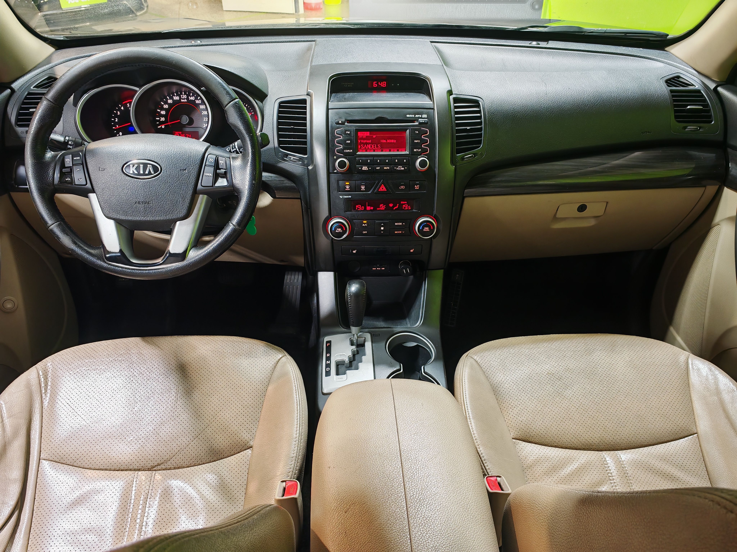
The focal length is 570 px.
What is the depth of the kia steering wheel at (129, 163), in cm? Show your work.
Edge pixels: (25, 165), (261, 165)
Real size ≈ 40.5 cm
Size in the image = 261 - 25 = 236 px
Depth = focal length × real size / size in the image = 570 × 40.5 / 236 = 97.8 cm
